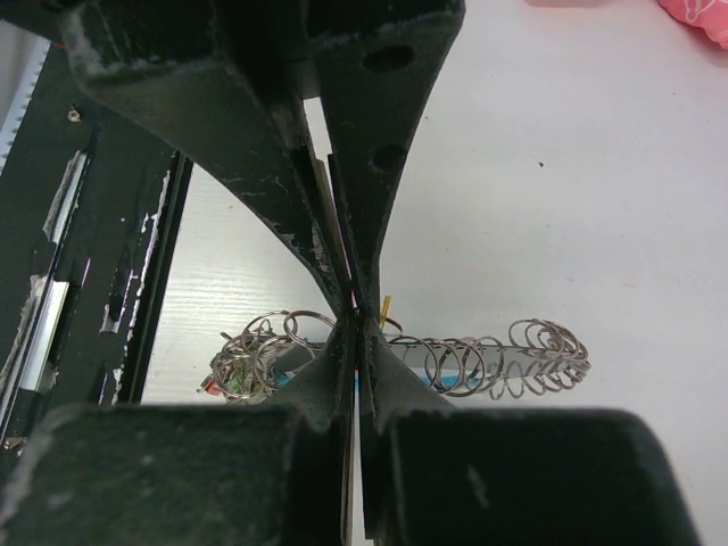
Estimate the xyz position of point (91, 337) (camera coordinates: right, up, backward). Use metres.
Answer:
(-0.172, -0.040, -0.278)

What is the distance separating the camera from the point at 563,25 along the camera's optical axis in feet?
1.321

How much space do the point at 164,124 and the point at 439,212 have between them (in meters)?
0.276

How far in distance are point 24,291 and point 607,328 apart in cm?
39.0

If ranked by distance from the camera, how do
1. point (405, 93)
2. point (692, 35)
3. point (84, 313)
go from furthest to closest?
point (692, 35), point (84, 313), point (405, 93)

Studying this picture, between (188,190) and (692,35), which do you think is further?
(692,35)

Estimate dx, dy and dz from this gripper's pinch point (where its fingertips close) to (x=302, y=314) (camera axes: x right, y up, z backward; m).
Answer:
(-0.039, -0.009, -0.143)

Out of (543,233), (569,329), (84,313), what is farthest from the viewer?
(543,233)

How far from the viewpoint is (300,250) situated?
117mm

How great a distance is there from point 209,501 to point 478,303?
0.956 feet

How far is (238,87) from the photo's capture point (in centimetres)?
6.2

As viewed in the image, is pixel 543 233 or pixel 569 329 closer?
pixel 569 329

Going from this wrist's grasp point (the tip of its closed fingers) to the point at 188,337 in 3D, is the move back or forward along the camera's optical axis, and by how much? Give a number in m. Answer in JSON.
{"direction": "forward", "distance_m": 0.136}

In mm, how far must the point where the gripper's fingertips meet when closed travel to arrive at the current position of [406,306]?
156

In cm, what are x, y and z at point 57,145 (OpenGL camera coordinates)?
(-22.3, 9.4, -31.9)

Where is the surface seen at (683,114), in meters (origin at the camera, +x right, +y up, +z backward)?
(0.275, 0.138, -0.378)

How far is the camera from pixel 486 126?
1.174 ft

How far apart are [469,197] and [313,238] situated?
244mm

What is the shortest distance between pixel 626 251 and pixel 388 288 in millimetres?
182

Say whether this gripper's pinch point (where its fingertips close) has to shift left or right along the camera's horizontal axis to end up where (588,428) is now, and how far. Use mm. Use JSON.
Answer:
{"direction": "right", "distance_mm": 19}

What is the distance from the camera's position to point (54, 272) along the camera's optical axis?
11.38 inches

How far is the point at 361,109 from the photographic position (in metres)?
0.075

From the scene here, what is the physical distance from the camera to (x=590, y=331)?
12.04 inches

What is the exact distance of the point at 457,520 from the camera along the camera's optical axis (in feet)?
0.096

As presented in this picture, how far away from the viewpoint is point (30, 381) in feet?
0.873

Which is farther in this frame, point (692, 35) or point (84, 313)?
point (692, 35)

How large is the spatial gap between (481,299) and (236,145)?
0.255 metres
